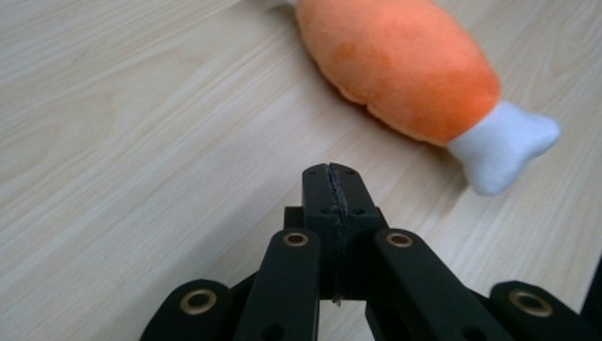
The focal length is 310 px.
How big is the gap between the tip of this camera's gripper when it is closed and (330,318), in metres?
0.06

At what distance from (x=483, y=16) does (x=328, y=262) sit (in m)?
0.25

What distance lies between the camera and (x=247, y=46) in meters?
0.20

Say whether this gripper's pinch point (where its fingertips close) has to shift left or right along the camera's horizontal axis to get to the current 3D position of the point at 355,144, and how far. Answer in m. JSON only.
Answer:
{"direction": "right", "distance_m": 0.022}

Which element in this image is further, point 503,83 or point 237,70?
point 503,83

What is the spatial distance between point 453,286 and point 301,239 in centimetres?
3.4

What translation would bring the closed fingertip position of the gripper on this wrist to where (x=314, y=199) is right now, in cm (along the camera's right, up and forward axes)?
(-0.6, -0.1, -2.5)

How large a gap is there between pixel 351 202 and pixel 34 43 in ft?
0.68

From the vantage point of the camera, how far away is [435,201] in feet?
0.55

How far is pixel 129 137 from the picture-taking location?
161 millimetres

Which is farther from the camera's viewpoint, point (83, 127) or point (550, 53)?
point (550, 53)

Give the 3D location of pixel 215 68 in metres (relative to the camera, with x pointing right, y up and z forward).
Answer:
(-0.052, 0.061, 0.186)

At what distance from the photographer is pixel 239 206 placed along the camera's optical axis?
15.3 centimetres

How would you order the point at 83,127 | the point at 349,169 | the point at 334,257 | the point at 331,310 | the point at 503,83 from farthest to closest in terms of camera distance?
1. the point at 503,83
2. the point at 83,127
3. the point at 331,310
4. the point at 349,169
5. the point at 334,257

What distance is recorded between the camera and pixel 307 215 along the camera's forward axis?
8.1cm

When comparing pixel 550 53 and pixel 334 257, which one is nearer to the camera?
pixel 334 257

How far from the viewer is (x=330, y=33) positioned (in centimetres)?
16.4

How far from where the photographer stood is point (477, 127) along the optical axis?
0.492ft

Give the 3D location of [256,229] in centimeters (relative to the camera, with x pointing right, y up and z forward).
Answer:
(-2.2, -2.8, 15.0)

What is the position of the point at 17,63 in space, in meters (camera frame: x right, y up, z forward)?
(-0.157, 0.060, 0.170)

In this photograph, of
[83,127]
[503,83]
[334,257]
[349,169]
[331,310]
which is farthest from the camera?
[503,83]

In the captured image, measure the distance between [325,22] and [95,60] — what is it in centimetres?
13.4

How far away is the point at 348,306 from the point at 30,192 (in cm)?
15.7

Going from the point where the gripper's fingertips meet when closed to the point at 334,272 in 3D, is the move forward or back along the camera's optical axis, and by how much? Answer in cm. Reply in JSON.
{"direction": "back", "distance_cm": 3.2}

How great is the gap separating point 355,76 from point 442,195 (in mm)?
81

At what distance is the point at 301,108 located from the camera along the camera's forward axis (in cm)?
18.2

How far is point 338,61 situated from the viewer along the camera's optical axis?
16.6 cm
